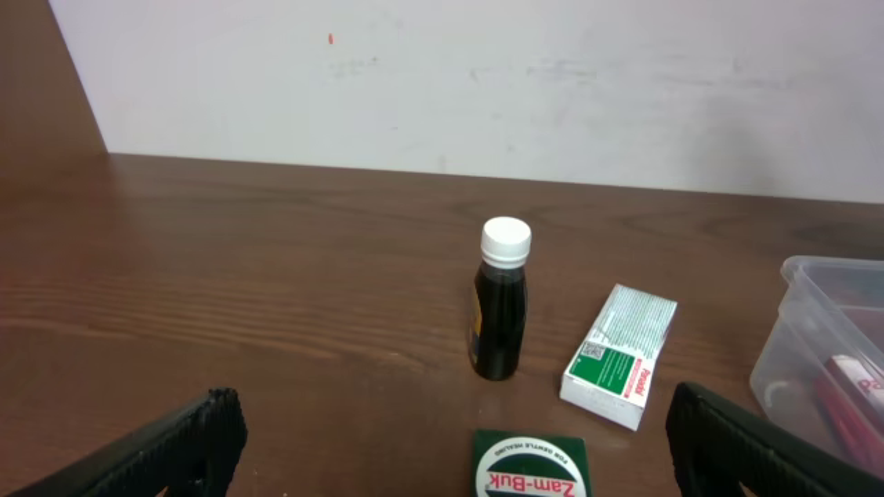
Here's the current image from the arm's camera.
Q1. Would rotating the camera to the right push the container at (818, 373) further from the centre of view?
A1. no

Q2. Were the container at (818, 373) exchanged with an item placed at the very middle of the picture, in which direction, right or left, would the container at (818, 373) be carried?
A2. left

